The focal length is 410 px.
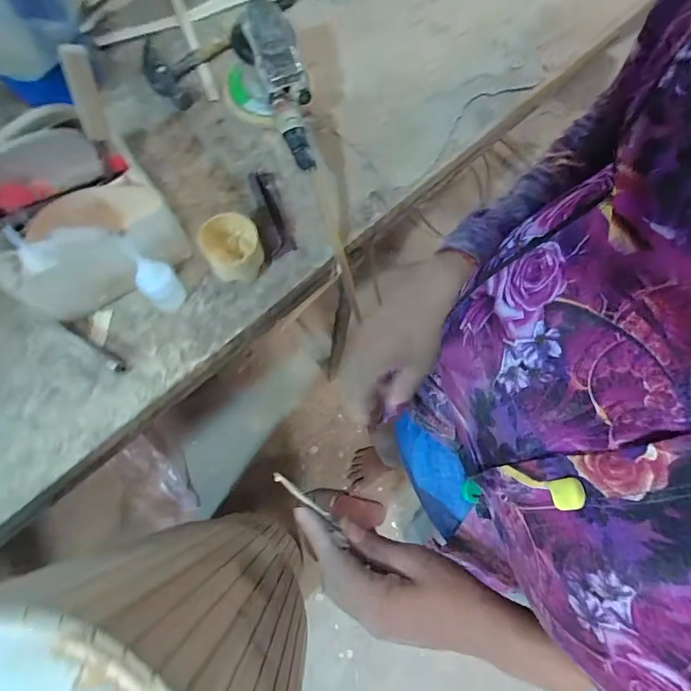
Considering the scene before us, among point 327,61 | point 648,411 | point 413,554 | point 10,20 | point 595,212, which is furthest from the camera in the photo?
point 327,61

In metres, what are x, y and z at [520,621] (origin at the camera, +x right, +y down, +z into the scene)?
(0.110, 0.173, 0.255)

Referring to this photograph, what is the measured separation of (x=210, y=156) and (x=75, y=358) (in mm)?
279

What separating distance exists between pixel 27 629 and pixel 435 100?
634 mm

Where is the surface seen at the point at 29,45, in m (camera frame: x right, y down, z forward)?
(-0.322, -0.306, 0.415)

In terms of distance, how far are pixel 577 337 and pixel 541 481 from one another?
70 millimetres

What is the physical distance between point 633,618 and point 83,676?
26.8cm

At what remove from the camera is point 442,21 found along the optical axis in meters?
0.562

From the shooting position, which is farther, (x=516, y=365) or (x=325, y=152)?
(x=325, y=152)

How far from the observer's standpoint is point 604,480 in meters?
0.169

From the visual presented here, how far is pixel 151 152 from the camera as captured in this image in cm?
49.8

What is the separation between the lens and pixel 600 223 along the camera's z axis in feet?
0.598

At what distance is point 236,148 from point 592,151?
1.262 feet

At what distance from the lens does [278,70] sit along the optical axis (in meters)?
0.432

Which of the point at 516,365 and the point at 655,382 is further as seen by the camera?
the point at 516,365

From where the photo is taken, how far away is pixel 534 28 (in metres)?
0.560

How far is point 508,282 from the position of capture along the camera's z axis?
21.4cm

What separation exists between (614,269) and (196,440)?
1.163m

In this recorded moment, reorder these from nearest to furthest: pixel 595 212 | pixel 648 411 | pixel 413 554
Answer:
pixel 648 411 → pixel 595 212 → pixel 413 554

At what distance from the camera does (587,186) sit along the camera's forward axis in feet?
0.674

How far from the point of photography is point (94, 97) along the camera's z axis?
0.369m

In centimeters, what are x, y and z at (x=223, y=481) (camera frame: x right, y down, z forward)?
(-34.9, 38.9, 116.5)
